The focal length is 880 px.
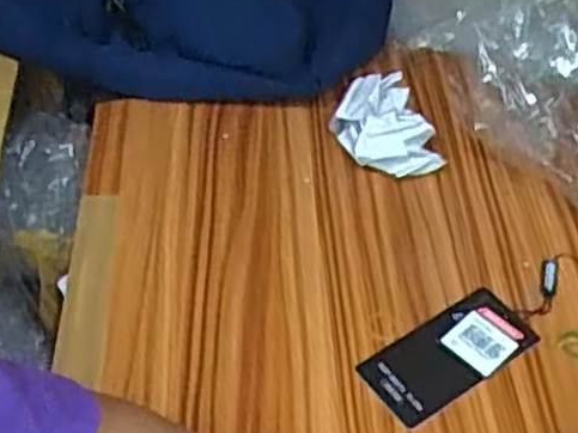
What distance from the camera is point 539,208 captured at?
2.013 ft

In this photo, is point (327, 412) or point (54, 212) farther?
point (54, 212)

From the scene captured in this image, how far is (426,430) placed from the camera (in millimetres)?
497

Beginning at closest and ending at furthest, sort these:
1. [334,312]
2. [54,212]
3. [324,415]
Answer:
[324,415]
[334,312]
[54,212]

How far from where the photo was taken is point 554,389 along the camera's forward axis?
52.3 cm

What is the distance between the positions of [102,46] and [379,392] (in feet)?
1.062

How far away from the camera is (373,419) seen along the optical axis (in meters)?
0.503

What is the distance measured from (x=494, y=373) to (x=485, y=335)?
0.026 metres

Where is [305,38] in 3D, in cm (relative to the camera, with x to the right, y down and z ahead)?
(1.2, -13.7, 68.1)

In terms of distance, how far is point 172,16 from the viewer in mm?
628

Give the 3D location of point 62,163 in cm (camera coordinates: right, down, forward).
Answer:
(-15.5, -3.6, 59.3)

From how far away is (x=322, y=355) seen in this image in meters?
0.525

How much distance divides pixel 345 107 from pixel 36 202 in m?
0.225

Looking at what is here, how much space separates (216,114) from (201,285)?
0.497 ft

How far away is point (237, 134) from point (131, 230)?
107mm

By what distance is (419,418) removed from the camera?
507mm

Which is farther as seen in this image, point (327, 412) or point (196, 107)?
point (196, 107)

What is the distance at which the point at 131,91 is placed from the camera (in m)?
0.656

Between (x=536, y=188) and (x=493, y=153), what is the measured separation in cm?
3.8

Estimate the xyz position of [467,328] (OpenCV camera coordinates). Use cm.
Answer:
(10.8, 6.8, 54.4)

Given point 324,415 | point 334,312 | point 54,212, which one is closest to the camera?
point 324,415

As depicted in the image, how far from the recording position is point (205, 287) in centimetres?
55.4
